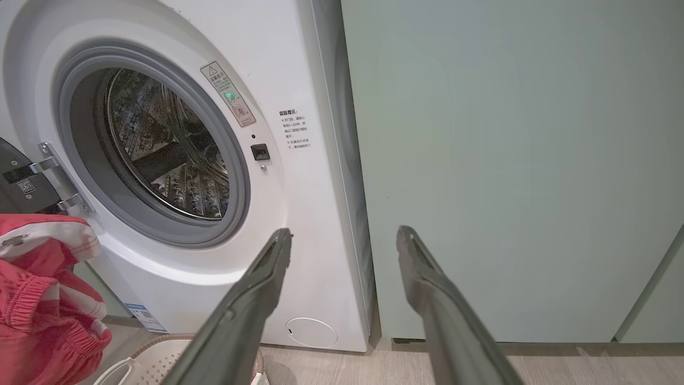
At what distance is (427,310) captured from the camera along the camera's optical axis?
2.97 inches

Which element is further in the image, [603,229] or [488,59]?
[603,229]

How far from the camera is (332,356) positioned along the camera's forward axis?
581 millimetres

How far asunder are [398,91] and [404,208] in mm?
152

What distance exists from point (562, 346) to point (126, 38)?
910mm

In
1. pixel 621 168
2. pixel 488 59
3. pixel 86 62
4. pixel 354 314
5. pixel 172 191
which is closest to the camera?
pixel 488 59

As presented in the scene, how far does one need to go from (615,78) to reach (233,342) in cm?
38.0

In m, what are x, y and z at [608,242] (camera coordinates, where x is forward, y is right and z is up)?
(0.337, 0.361, -0.065)

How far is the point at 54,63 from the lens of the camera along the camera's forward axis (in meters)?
0.336

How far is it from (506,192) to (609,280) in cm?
23.7

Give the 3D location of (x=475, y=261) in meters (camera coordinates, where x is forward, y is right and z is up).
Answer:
(0.383, 0.198, -0.099)

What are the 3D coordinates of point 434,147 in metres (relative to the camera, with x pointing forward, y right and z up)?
(0.305, 0.110, 0.054)

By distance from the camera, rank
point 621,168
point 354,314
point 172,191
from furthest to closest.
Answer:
point 172,191, point 354,314, point 621,168

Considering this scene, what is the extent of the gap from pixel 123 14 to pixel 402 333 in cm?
63.9

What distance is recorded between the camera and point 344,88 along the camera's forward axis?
0.297 m

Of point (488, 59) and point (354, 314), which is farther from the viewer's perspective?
point (354, 314)

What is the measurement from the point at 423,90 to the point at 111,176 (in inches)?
22.01

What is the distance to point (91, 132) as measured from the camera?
0.434m

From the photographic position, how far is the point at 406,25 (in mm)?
248

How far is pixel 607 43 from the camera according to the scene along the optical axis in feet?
0.754

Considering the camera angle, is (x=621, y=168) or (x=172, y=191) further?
(x=172, y=191)

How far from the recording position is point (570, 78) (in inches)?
9.82

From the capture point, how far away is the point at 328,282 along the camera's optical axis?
1.469 ft
